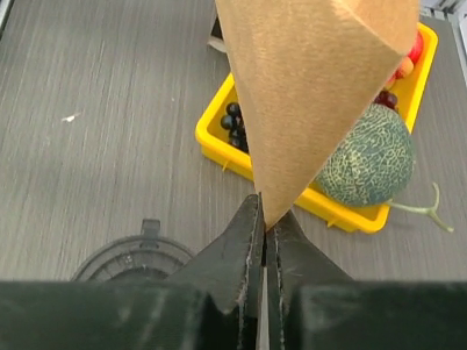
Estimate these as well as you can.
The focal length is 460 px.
If the robot grabbed at the view's centre and missed the green melon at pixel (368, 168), which way should the next attempt move, right or left?
Answer: right
Which way should the gripper drift, left or right, to steer clear of the green melon?
Answer: left
